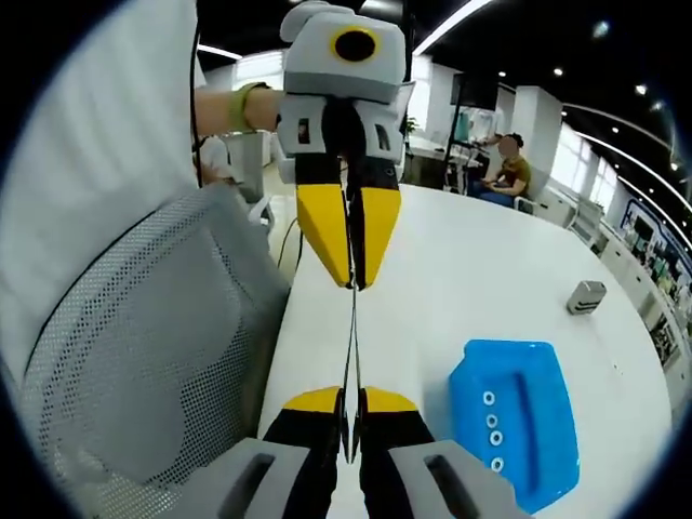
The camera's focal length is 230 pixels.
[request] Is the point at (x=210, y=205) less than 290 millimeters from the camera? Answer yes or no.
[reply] yes
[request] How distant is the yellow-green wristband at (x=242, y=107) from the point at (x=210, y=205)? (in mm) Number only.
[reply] 112
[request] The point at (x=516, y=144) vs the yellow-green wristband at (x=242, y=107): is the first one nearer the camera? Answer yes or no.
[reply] no
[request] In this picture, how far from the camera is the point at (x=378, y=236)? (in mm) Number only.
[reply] 96
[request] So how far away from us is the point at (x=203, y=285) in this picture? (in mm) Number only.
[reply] 175
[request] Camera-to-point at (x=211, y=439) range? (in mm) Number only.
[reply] 137
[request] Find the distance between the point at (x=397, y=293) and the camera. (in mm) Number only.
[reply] 291
